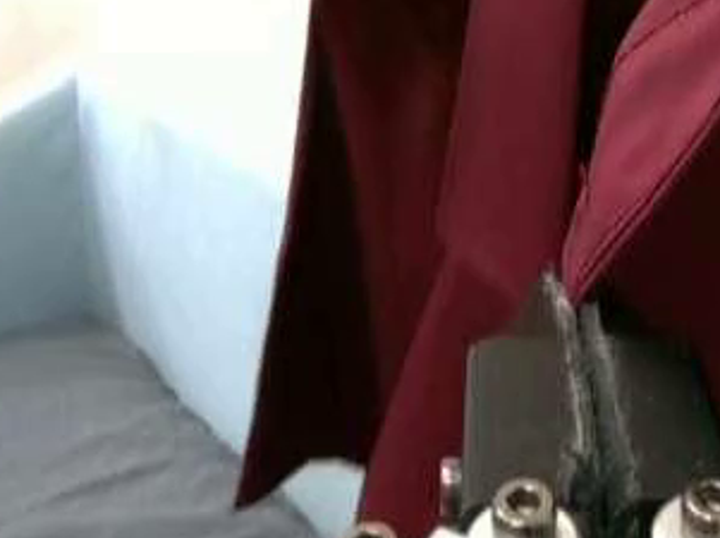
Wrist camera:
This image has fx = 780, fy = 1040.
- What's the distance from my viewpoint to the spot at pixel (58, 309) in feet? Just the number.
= 4.6
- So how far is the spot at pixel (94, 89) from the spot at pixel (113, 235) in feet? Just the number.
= 0.6
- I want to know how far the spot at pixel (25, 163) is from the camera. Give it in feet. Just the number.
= 4.3
